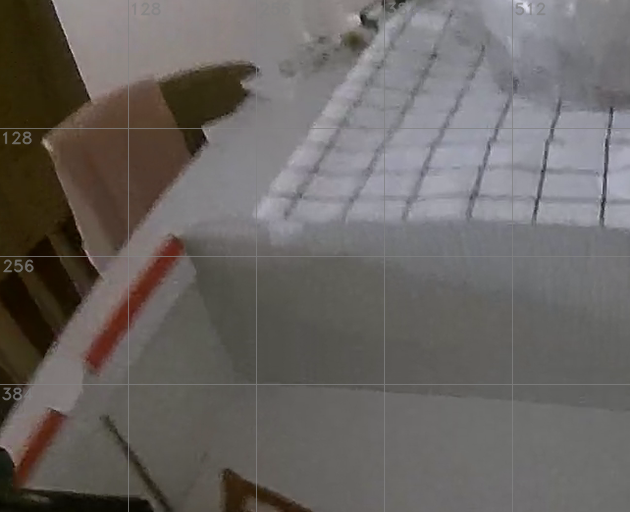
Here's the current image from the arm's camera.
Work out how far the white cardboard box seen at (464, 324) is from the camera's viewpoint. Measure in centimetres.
Estimated at 35.0 cm.
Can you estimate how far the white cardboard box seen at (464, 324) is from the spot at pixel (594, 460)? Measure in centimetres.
They're about 9.2 cm apart.
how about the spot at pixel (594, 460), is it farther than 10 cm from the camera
Yep.
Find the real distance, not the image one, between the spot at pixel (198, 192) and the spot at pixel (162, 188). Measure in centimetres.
My estimate is 22.4 cm.
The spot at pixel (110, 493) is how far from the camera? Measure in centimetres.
32.6 cm from the camera.
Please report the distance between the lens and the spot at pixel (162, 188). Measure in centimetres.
I'd estimate 87.2 cm.
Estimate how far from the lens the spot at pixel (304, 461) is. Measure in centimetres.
The camera is 37.7 cm from the spot at pixel (304, 461).
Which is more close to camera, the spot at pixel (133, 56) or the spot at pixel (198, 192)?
the spot at pixel (198, 192)
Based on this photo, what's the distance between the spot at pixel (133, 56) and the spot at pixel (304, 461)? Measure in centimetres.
My estimate is 100.5 cm.
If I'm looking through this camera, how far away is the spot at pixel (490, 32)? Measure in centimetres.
The spot at pixel (490, 32) sits about 65.7 cm away.
